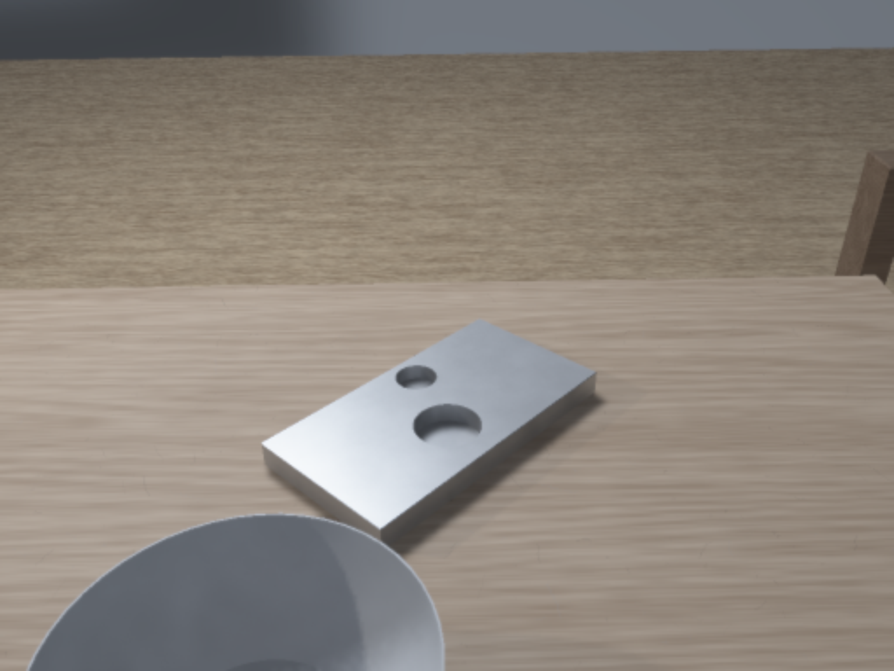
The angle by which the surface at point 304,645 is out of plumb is 52°.
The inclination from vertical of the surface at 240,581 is 31°.
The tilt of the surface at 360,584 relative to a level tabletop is 64°.
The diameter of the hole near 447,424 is 2 inches.
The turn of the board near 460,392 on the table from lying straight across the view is 47°.
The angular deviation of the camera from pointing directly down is 58°.
